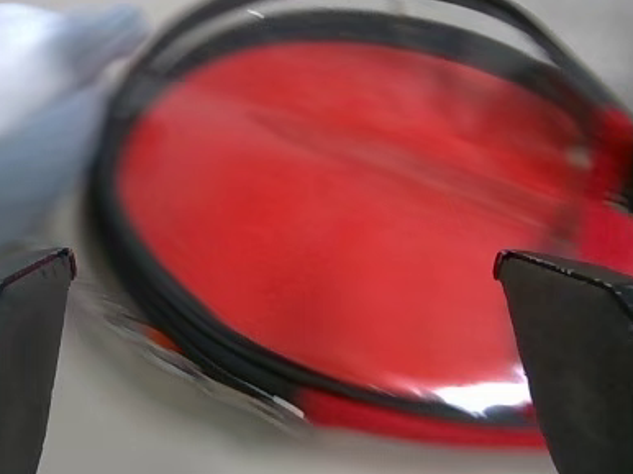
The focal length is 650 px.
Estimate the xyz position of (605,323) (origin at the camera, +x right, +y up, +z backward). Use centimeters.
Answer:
(3.4, -1.0, -8.1)

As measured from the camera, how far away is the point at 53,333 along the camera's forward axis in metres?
0.091

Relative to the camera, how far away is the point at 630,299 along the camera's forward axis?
80mm

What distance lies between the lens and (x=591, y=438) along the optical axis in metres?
0.083

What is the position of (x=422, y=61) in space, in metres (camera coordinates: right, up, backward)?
(0.036, 0.061, -0.227)

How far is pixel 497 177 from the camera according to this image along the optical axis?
7.96 inches

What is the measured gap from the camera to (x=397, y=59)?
22.6 centimetres

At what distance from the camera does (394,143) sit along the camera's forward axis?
0.207m

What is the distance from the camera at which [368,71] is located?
22.2cm

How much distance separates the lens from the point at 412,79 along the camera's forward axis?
222 millimetres

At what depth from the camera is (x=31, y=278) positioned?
8.1 centimetres

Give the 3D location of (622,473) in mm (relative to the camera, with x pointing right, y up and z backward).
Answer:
(34, -26, -77)
